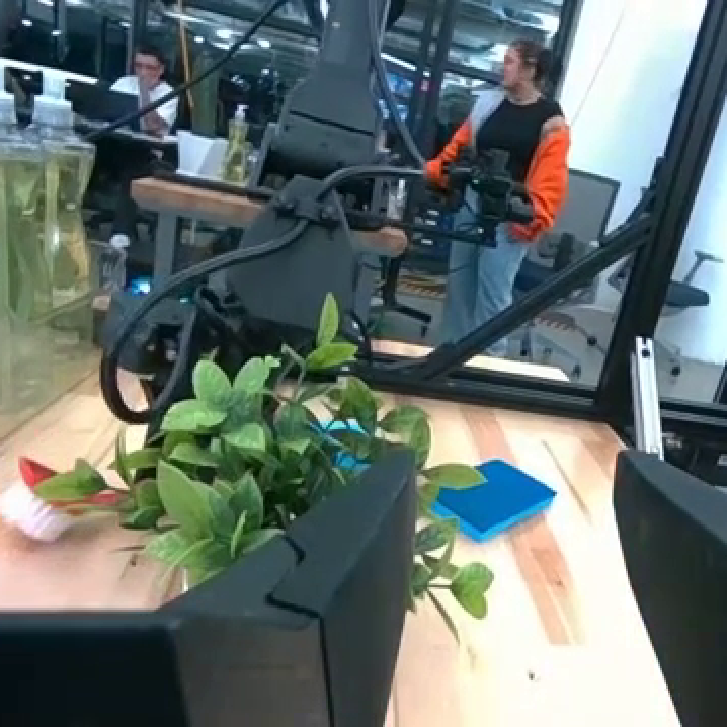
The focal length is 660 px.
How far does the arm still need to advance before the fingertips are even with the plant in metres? 0.119
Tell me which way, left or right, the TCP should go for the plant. left
